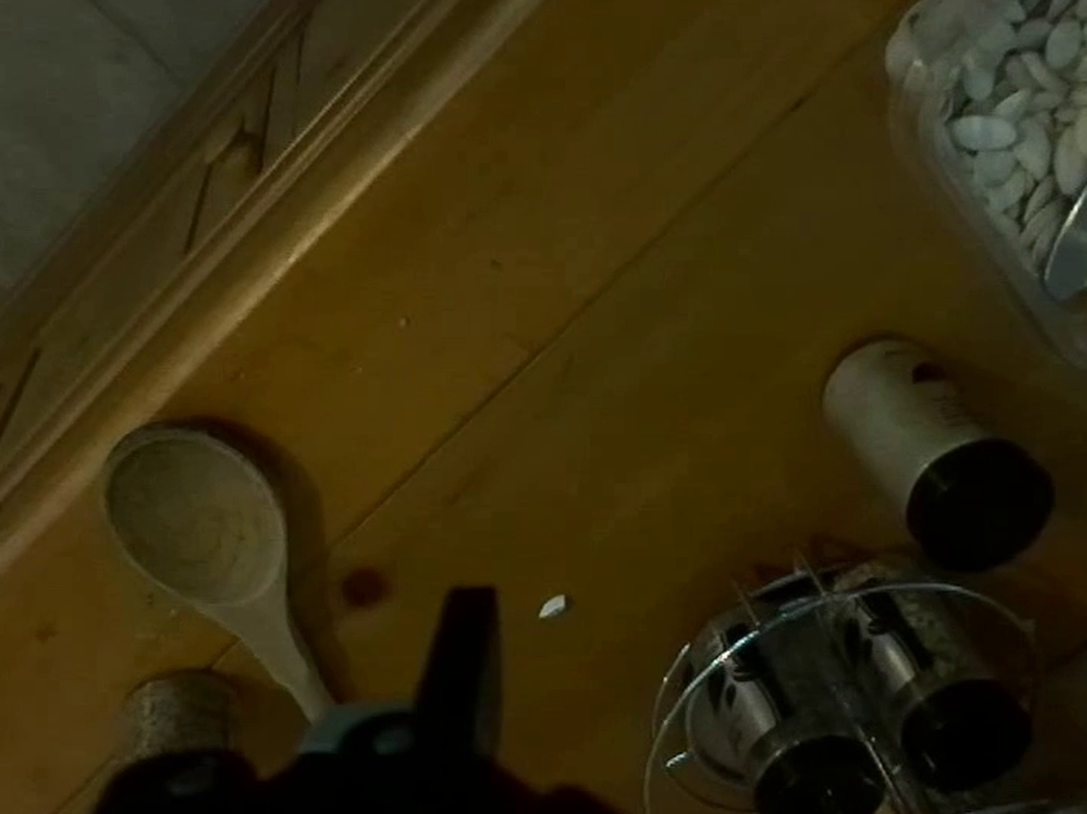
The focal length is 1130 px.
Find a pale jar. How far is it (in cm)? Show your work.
Pixel: (896, 413)
Endpoints: (852, 348), (1018, 555)
Size in the image = √((1018 − 852)² + (555 − 348)²) = 265 px
Physical size ≈ 9.6 cm
Depth = focal length × physical size / size in the image = 1130 × 9.6 / 265 = 40.9 cm
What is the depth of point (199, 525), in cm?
39.2
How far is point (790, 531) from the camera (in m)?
0.47
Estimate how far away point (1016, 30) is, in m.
0.33
